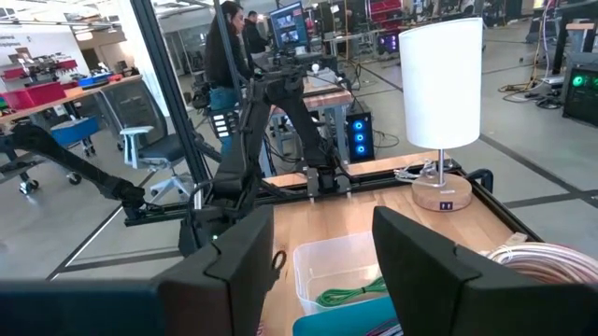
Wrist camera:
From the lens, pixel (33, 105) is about 3.31 m away.
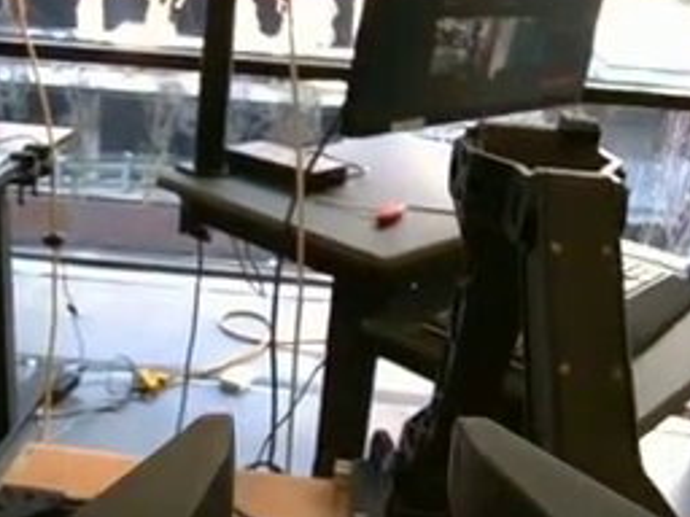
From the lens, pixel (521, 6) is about 1.28 m away.
